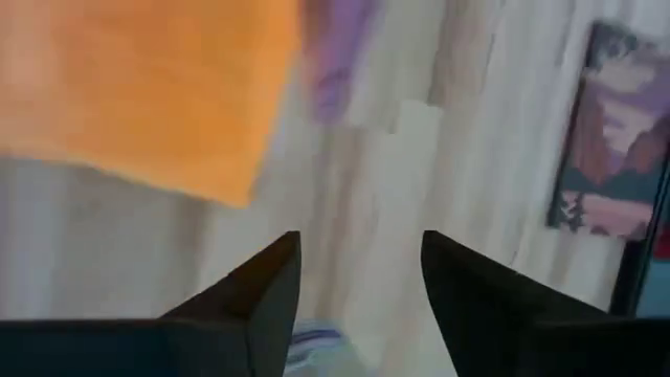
Right now, the orange cloth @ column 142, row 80 is 7.5in from the gripper tips.
